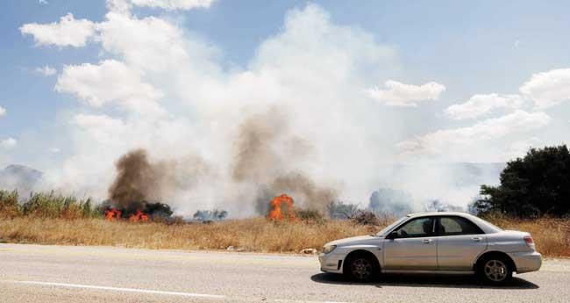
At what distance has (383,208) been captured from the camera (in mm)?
22828

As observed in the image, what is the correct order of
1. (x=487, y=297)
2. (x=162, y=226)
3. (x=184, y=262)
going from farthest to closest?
1. (x=162, y=226)
2. (x=184, y=262)
3. (x=487, y=297)

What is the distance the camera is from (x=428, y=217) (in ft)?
27.2

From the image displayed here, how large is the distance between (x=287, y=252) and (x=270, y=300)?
770cm

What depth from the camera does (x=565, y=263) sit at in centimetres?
1058

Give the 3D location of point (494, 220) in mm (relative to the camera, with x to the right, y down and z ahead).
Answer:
(8474, 2807, 17844)

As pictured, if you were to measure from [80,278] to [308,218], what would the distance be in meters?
18.2

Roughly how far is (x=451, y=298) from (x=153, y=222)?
27.5 meters

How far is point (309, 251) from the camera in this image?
13.7m

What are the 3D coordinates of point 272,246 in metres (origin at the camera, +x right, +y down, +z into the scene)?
(-0.42, 3.13, 14.58)

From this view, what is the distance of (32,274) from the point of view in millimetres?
8805

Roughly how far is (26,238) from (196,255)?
9.79 meters

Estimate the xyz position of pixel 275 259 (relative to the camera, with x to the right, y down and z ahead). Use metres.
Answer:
(-0.24, 2.81, 11.46)

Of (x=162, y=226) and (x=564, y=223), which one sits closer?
(x=564, y=223)

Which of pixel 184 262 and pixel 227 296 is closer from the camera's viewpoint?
pixel 227 296

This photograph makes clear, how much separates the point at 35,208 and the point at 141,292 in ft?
73.0

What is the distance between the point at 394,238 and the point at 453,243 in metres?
1.04

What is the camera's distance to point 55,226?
1980 centimetres

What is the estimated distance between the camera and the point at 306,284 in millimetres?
7773

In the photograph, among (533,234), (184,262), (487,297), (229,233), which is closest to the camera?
(487,297)

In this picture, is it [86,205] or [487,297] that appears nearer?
[487,297]

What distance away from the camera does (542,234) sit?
13812 mm

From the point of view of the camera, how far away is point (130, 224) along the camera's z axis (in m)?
28.6
